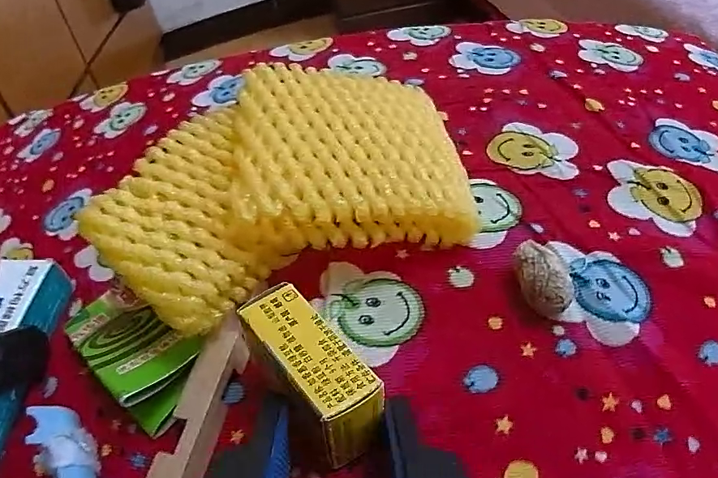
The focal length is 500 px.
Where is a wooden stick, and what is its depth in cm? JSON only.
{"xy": [196, 422], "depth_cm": 13.0}
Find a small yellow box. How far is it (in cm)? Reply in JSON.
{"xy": [316, 364], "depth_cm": 11.4}
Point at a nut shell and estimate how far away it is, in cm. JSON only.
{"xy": [541, 275], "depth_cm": 13.7}
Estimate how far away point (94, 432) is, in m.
0.144
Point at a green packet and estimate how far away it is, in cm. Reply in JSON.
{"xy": [131, 353], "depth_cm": 14.8}
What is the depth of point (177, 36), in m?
1.731
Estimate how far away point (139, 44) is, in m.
1.433
